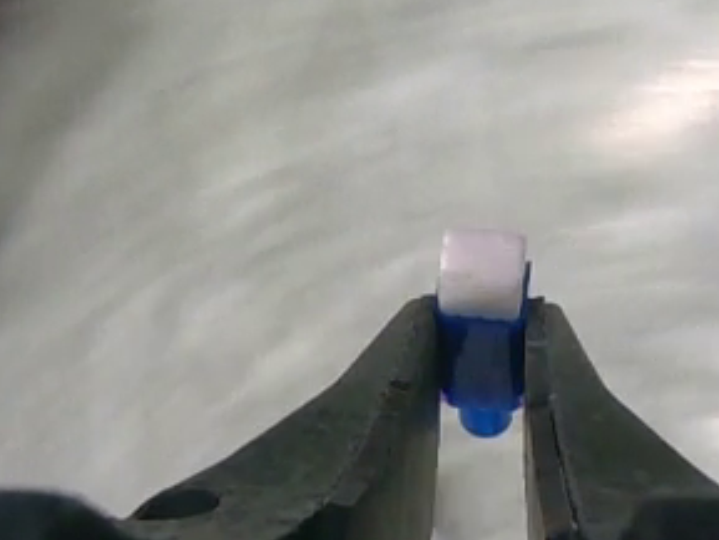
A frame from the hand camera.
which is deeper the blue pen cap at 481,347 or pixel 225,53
pixel 225,53
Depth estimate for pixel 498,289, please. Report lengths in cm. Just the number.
13.3
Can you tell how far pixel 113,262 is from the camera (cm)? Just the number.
43.9
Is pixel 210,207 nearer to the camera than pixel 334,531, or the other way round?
pixel 334,531
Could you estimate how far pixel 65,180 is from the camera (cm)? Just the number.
44.8
